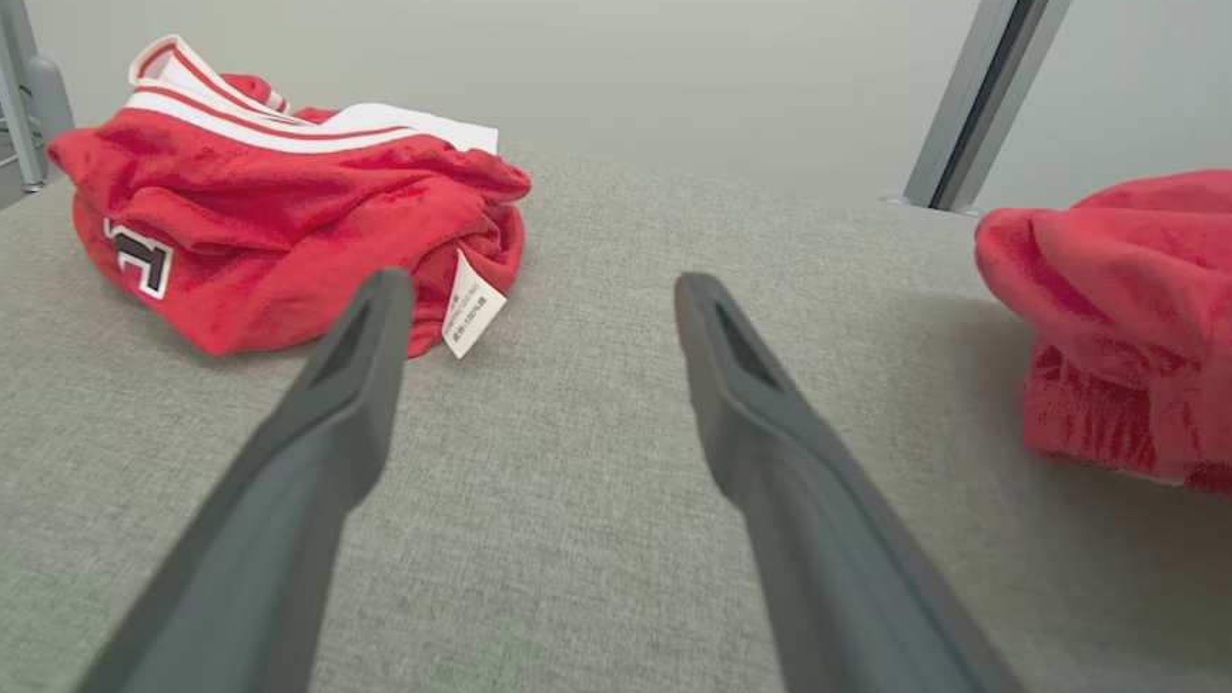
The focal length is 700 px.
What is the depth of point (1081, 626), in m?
0.181
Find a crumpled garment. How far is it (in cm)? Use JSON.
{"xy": [284, 210], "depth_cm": 24.3}
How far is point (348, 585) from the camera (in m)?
0.178
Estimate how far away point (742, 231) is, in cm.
34.5
